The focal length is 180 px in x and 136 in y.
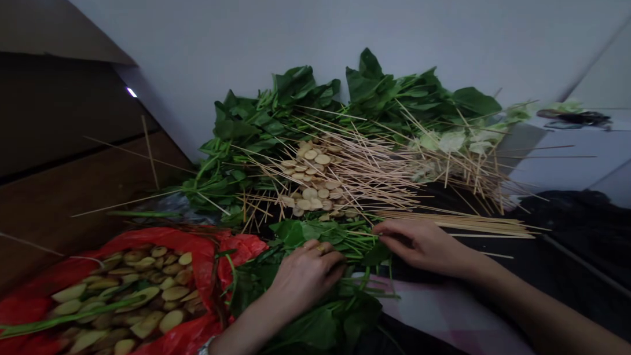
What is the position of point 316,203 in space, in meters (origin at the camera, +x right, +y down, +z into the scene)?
(0.005, 0.077, 0.390)

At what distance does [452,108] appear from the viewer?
403mm

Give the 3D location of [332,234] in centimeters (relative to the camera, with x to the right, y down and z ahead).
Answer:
(3.2, 14.0, 31.7)

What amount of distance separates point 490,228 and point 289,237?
0.41m

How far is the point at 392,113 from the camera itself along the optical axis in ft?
1.49

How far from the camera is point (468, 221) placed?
0.34 metres

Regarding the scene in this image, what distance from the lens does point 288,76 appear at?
454mm

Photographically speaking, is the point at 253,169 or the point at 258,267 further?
the point at 253,169

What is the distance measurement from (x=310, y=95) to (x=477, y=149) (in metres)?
0.41

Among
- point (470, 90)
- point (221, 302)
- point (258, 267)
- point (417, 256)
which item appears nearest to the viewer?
point (417, 256)

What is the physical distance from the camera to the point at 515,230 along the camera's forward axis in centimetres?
30.2

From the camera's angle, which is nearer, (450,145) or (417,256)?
(417,256)

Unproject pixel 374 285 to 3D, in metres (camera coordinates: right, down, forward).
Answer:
(0.093, 0.227, 0.254)

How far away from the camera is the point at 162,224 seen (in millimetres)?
424

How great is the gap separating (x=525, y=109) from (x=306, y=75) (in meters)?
0.50

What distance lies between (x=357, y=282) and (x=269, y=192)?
360 mm

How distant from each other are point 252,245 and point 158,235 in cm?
18.8

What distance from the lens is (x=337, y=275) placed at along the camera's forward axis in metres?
0.24

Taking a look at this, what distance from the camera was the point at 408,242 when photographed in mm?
215

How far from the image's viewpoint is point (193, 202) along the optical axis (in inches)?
17.57

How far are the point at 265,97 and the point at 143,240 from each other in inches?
18.75

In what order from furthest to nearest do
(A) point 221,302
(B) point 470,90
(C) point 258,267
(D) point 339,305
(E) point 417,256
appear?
1. (B) point 470,90
2. (C) point 258,267
3. (A) point 221,302
4. (D) point 339,305
5. (E) point 417,256
